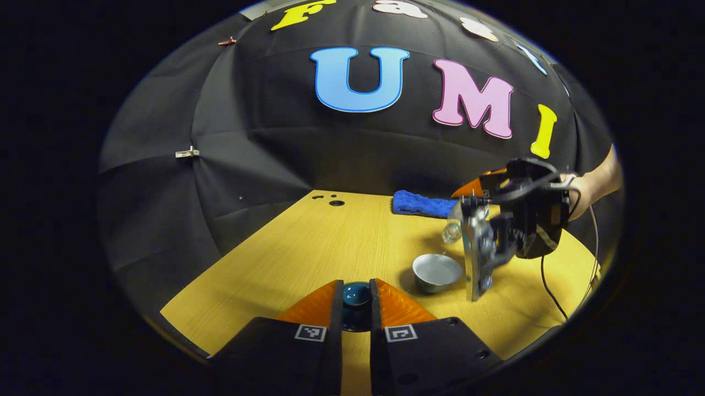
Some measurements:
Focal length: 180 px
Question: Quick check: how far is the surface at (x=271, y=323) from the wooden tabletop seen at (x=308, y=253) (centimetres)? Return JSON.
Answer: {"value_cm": 27.4}

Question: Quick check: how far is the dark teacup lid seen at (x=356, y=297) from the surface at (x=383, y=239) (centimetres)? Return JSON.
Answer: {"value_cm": 28.8}

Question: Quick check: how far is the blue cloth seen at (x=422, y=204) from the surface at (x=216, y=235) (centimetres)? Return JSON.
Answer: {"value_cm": 76.9}

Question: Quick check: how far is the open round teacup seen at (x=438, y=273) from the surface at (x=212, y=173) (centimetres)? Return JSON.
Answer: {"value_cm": 73.9}

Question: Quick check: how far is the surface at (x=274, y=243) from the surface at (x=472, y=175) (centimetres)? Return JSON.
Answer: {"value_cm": 70.1}

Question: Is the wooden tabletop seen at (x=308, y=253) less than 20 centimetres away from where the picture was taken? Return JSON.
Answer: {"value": false}

